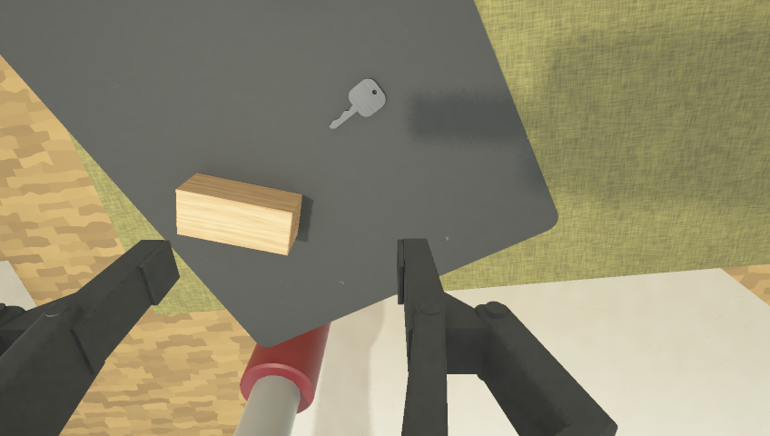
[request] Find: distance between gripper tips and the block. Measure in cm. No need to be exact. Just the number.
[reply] 24
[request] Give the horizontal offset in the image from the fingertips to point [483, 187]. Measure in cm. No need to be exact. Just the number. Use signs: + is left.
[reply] -12
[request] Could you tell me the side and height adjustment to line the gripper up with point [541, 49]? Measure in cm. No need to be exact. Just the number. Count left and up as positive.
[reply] [-16, 5]
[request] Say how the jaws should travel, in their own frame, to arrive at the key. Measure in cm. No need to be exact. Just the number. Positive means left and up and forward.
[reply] [-1, 1, 24]
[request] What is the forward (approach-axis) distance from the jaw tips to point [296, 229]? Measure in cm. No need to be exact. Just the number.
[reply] 23
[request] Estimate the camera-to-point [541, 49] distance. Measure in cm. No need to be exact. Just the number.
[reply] 32
